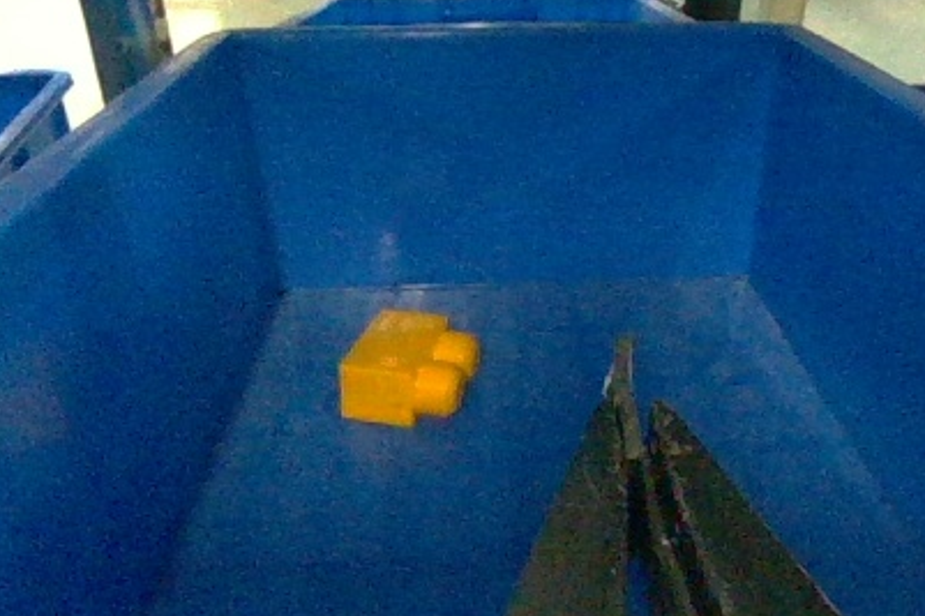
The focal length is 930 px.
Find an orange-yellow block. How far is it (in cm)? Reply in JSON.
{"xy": [407, 365], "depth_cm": 45.9}
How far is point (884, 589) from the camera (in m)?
0.375
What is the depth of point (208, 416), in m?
0.443
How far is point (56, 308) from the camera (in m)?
0.301
